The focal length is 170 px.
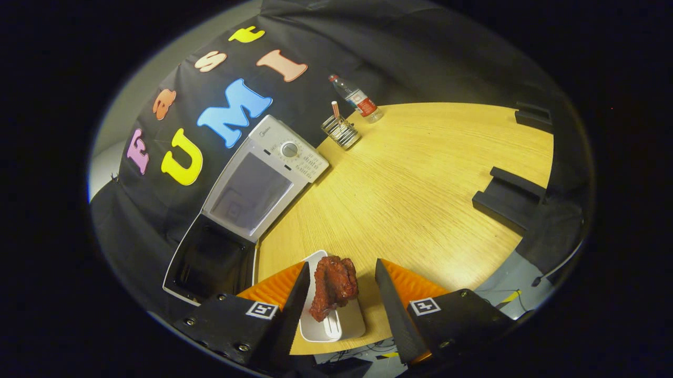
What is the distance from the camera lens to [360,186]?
0.325 m

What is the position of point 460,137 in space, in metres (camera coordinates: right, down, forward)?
(0.194, -0.109, 0.215)

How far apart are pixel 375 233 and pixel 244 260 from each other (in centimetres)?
40.7

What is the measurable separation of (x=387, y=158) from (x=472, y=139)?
0.171 metres

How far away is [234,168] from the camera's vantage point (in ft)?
1.255

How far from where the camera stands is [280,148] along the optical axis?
14.98 inches

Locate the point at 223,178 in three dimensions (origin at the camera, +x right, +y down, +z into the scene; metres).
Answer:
(-0.318, -0.053, 0.387)

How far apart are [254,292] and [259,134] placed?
0.376m

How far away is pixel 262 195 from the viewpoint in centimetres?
45.3

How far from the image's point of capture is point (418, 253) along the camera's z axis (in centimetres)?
17.2

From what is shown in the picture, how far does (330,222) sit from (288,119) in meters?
0.695

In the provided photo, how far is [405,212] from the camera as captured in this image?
0.220 m

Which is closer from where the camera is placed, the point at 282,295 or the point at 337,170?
the point at 282,295

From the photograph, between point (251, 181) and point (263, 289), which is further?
point (251, 181)

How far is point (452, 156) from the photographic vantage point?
211 millimetres

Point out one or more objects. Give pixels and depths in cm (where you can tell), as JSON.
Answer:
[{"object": "small white plate", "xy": [344, 321]}, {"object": "white microwave", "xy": [263, 176], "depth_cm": 42.0}]

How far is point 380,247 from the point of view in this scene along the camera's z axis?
0.213 meters

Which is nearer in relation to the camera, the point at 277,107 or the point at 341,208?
the point at 341,208
